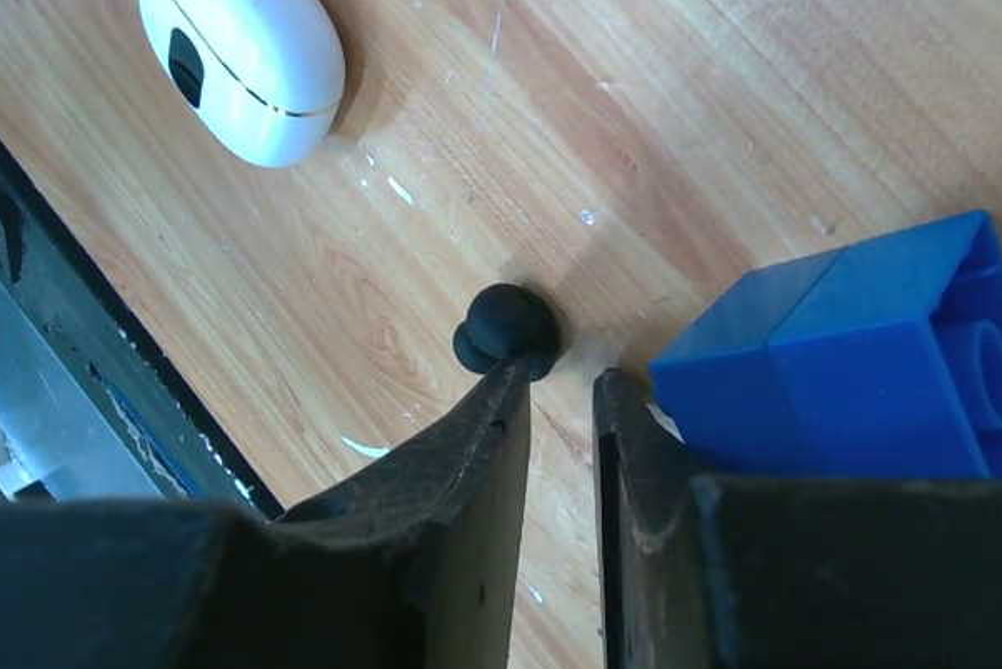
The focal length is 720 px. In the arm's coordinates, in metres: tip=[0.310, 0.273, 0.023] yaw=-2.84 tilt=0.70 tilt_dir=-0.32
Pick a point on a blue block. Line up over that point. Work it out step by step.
Blue block: pixel (879, 361)
Where the gripper would land: (580, 357)
Offset right in the picture ≈ 0.066 m
Offset up in the picture ≈ 0.042 m
Picture right, in the arm's axes = (cos(yaw), sin(yaw)) = (cos(-2.84), sin(-2.84)) = (-0.955, -0.297)
Picture up, in the arm's axes = (-sin(yaw), cos(yaw)) = (0.297, -0.955)
Move = offset right × picture right + offset up × picture up = 0.066 × (-0.955, -0.297) + 0.042 × (0.297, -0.955) = (-0.051, -0.060) m
Goal = tip + move = (0.310, 0.273) + (-0.051, -0.060) = (0.259, 0.213) m
Length of the move = √((-0.051)² + (-0.060)²) = 0.079 m
Lined up before moving (within 0.02 m)? 0.079 ≥ 0.02, so no
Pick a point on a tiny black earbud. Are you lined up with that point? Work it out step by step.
Tiny black earbud: pixel (507, 329)
Where the gripper would land: (580, 357)
Offset right in the picture ≈ -0.010 m
Offset up in the picture ≈ 0.008 m
Picture right, in the arm's axes = (cos(yaw), sin(yaw)) = (cos(-2.84), sin(-2.84)) = (-0.955, -0.297)
Picture up, in the arm's axes = (-sin(yaw), cos(yaw)) = (0.297, -0.955)
Move = offset right × picture right + offset up × picture up = -0.010 × (-0.955, -0.297) + 0.008 × (0.297, -0.955) = (0.012, -0.005) m
Goal = tip + move = (0.310, 0.273) + (0.012, -0.005) = (0.322, 0.268) m
Length of the move = √(0.012² + (-0.005)²) = 0.013 m
Lined up (within 0.02 m)? 0.013 < 0.02, so yes
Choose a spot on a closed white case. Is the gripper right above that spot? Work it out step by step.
Closed white case: pixel (239, 29)
Where the gripper would land: (580, 357)
Offset right in the picture ≈ -0.064 m
Offset up in the picture ≈ 0.066 m
Picture right, in the arm's axes = (cos(yaw), sin(yaw)) = (cos(-2.84), sin(-2.84)) = (-0.955, -0.297)
Picture up, in the arm's axes = (-sin(yaw), cos(yaw)) = (0.297, -0.955)
Move = offset right × picture right + offset up × picture up = -0.064 × (-0.955, -0.297) + 0.066 × (0.297, -0.955) = (0.081, -0.044) m
Goal = tip + move = (0.310, 0.273) + (0.081, -0.044) = (0.391, 0.229) m
Length of the move = √(0.081² + (-0.044)²) = 0.092 m
Lined up (within 0.02 m)? 0.092 ≥ 0.02, so no
